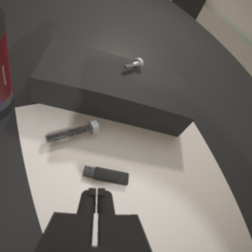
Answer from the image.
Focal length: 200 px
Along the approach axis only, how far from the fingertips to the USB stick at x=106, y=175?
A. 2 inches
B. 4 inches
A. 2 inches
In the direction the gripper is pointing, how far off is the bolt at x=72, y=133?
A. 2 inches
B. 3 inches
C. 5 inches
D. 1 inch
B. 3 inches
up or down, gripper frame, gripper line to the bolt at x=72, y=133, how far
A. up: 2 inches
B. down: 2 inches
A. up: 2 inches
